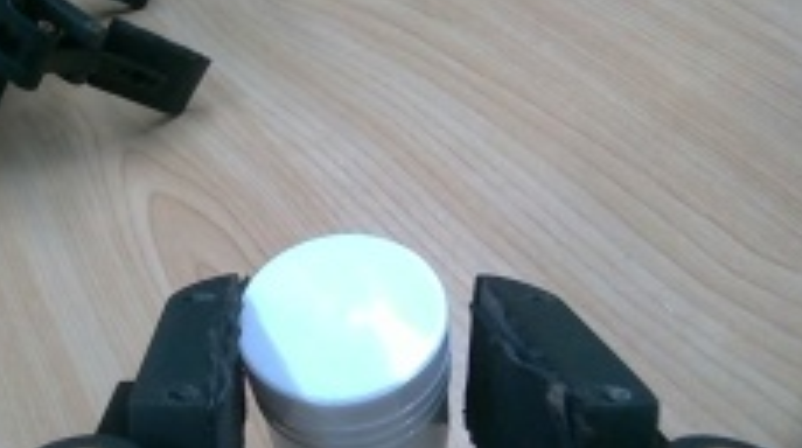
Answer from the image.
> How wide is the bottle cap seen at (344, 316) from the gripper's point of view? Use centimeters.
About 2.3 cm across.
